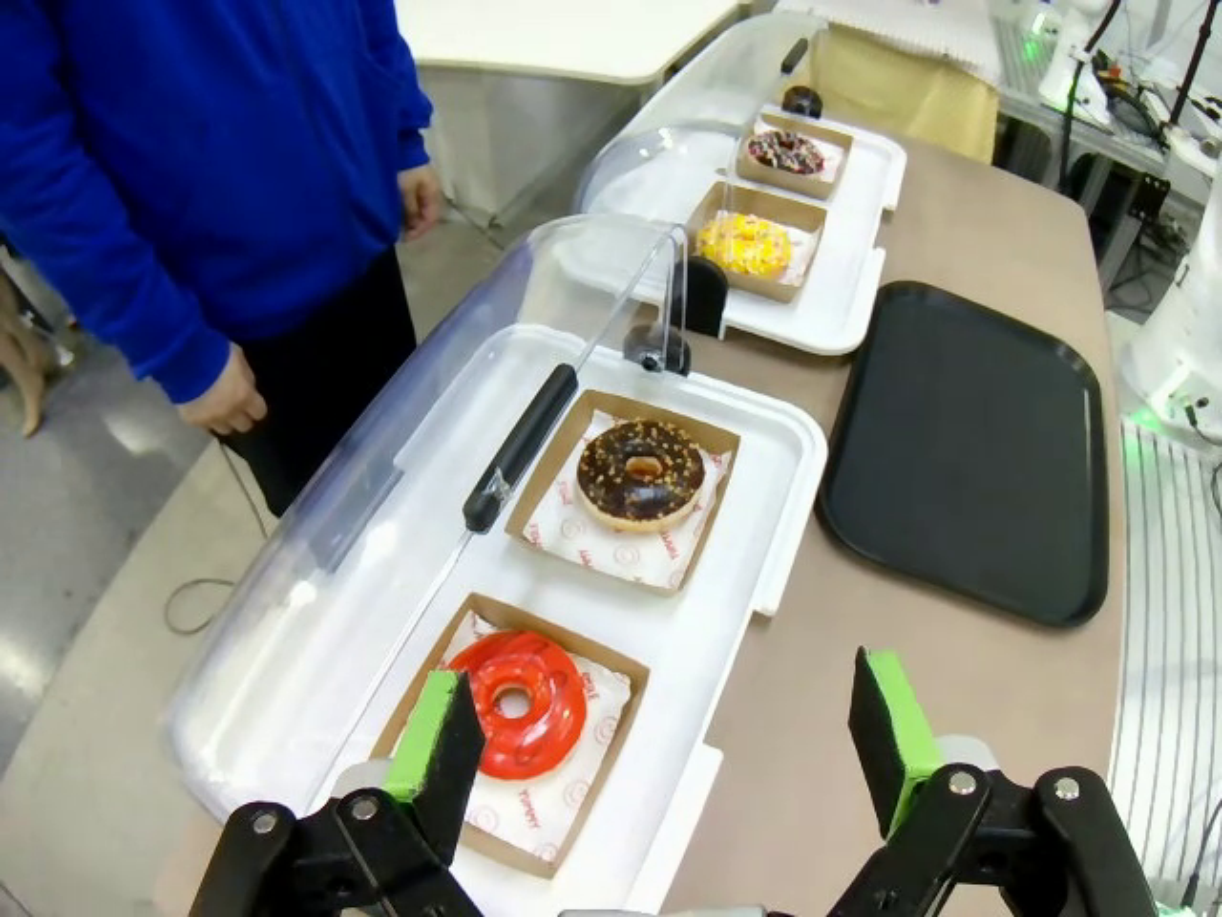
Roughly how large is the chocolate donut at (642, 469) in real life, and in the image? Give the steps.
Physical size ≈ 9.2 cm
Edge pixels: (577, 475), (703, 475)
Size in the image = 703 - 577 = 126 px
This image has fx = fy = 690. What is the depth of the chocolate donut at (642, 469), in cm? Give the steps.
Depth = focal length × physical size / size in the image = 690 × 9.2 / 126 = 50.4 cm
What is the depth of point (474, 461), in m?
0.543
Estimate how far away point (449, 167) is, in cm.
184.4
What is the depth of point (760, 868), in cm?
36.9
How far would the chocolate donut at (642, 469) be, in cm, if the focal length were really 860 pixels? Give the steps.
Depth = focal length × physical size / size in the image = 860 × 9.2 / 126 = 62.8 cm
